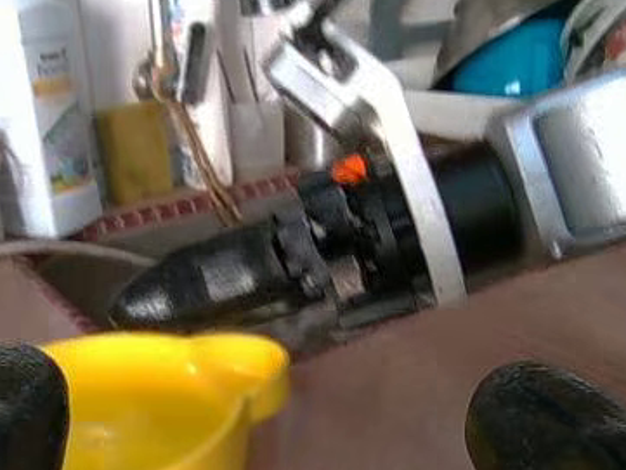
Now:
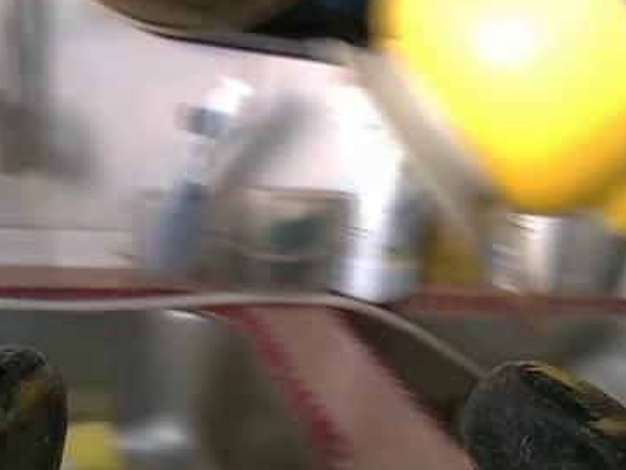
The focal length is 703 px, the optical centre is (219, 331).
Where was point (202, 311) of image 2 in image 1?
out of view
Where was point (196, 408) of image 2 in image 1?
out of view
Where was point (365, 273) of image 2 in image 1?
[41, 210]
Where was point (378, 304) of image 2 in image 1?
[65, 237]
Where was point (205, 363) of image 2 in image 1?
out of view
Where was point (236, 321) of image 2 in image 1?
out of view
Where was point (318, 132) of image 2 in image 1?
out of view
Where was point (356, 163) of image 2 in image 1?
out of view
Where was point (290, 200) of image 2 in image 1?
out of view
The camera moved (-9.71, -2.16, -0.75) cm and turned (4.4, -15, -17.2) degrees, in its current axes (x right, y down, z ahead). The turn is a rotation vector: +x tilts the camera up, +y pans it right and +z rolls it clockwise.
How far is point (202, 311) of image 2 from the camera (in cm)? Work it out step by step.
Same point in image 1: out of view, so can't triangulate
Depth by eye ≈ 61.6 cm
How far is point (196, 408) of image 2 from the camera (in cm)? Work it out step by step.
Same point in image 1: out of view, so can't triangulate
Depth by eye ≈ 63.5 cm
